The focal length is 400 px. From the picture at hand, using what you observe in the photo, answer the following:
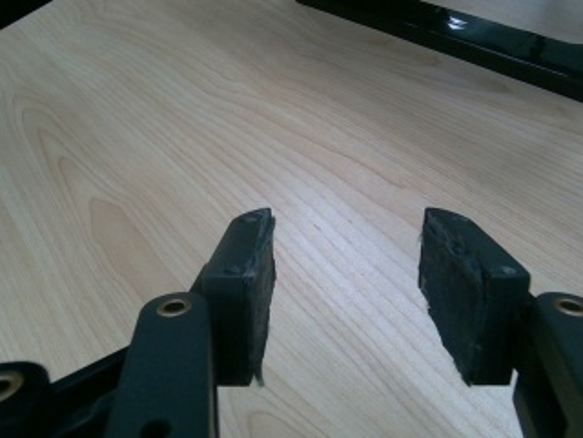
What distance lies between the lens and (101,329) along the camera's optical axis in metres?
0.207

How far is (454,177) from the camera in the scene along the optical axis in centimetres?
20.5

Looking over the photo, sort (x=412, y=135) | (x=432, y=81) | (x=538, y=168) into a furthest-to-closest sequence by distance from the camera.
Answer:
(x=432, y=81) > (x=412, y=135) > (x=538, y=168)

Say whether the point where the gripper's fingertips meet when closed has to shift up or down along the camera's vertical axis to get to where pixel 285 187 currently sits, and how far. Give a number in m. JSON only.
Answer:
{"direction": "up", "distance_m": 0.027}

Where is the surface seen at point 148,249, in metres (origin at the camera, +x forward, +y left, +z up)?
(0.228, 0.080, -0.017)

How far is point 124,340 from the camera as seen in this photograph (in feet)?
0.658

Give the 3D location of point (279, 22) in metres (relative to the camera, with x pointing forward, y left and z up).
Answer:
(0.327, 0.009, 0.162)

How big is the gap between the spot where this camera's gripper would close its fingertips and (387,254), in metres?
0.085

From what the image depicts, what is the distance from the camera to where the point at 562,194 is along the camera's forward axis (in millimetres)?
185

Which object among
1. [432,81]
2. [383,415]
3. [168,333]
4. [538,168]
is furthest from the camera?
[432,81]

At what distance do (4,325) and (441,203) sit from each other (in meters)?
0.244

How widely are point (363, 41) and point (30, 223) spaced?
26.0 centimetres

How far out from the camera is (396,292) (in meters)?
0.179

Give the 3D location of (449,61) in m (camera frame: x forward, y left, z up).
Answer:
(0.255, -0.104, 0.104)

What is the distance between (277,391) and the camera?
169 millimetres

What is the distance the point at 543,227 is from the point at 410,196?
0.064 m

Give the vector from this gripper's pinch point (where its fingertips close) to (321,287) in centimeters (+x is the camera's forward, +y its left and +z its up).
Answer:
(7.8, 0.1, -2.4)

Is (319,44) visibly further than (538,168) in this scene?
Yes

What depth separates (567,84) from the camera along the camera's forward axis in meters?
0.211

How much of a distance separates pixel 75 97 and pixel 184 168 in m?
0.150

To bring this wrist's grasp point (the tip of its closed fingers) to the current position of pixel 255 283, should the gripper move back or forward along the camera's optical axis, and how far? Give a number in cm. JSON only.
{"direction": "back", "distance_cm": 3.4}

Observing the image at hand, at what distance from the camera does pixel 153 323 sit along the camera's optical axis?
68 mm

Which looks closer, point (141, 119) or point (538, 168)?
point (538, 168)

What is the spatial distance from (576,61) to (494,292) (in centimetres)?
21.6

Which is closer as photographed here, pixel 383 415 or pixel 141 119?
pixel 383 415

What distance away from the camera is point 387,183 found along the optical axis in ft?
0.700

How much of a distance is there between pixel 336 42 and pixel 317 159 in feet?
0.374
